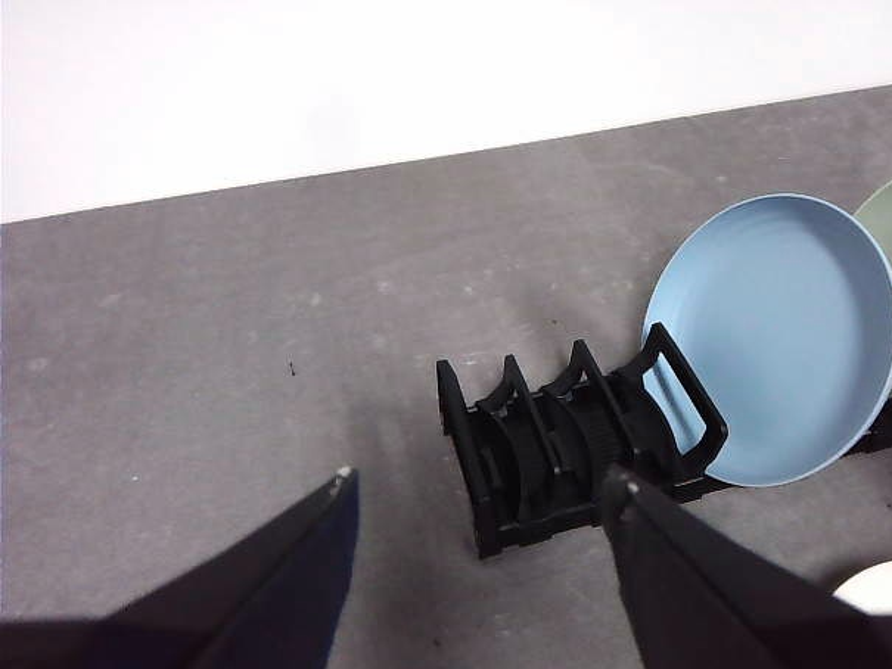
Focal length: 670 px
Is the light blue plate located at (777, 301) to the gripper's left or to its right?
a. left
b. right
b
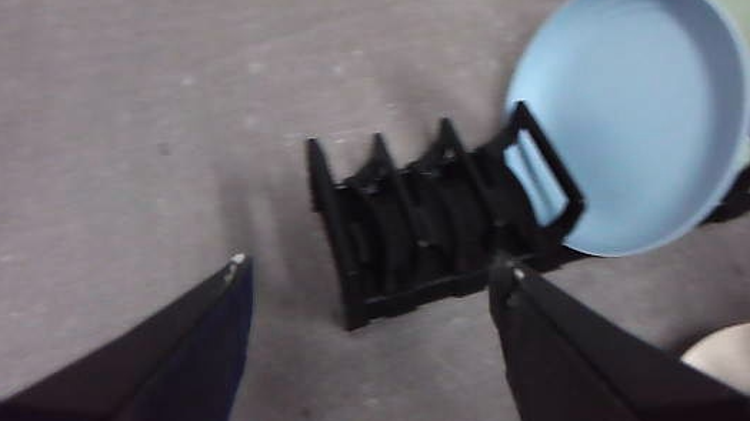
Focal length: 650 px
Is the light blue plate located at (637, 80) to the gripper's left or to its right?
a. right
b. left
a
